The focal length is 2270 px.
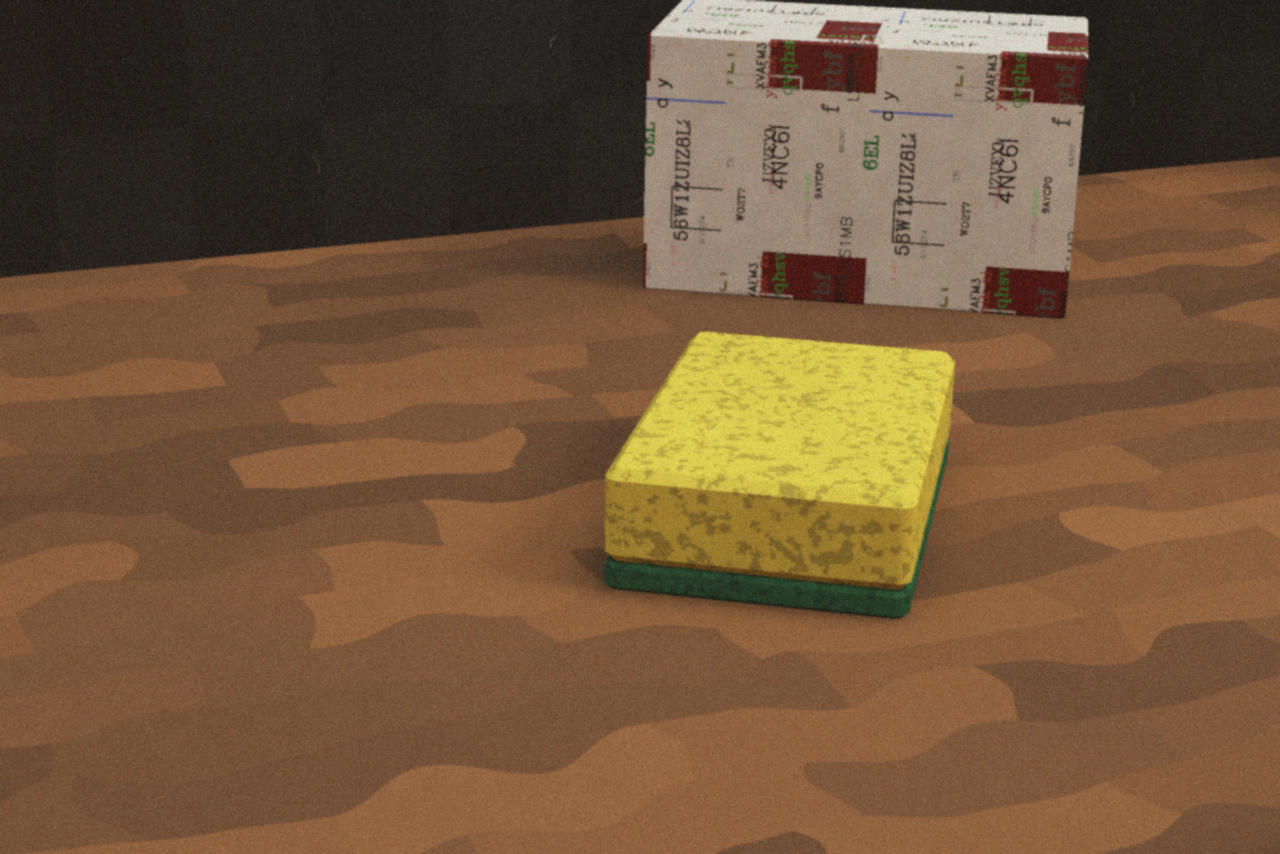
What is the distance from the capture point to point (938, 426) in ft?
1.62

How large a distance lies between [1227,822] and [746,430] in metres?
0.14

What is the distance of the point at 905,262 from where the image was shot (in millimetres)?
648

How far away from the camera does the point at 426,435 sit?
1.797 ft

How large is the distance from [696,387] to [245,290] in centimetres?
20.0

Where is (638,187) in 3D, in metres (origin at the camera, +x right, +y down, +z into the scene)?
(-0.001, -0.091, 0.865)

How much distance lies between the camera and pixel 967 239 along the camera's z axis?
2.108 ft

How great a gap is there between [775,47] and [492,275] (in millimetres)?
110

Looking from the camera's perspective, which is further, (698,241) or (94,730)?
(698,241)

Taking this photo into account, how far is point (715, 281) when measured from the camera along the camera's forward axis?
0.66m

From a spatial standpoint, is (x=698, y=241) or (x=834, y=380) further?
(x=698, y=241)

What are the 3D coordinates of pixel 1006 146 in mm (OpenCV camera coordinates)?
(102, -78, 632)

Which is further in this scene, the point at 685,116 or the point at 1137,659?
the point at 685,116

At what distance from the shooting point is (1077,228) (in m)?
0.74

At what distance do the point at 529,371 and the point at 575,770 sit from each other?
0.702 feet

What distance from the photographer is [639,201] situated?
867 millimetres

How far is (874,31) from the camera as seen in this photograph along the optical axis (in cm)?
64.8
